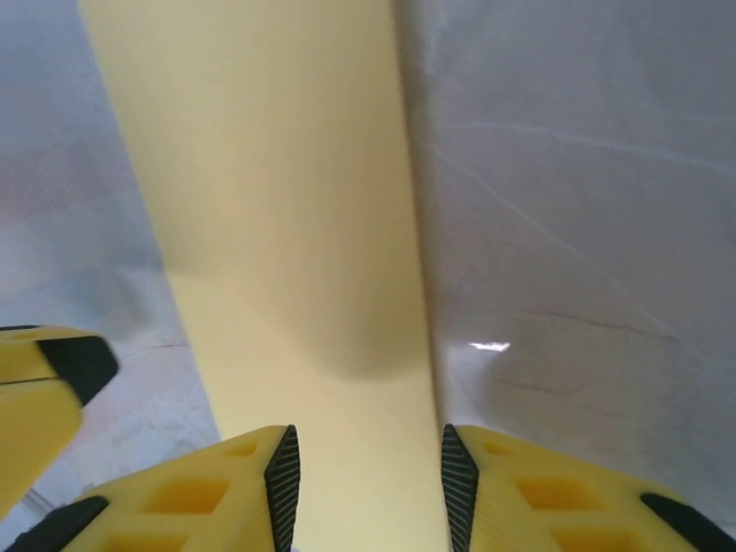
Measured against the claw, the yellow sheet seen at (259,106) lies left.
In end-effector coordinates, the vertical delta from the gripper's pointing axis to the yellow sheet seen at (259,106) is 6.3 centimetres up.
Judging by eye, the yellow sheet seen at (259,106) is 9.9 centimetres from the camera.
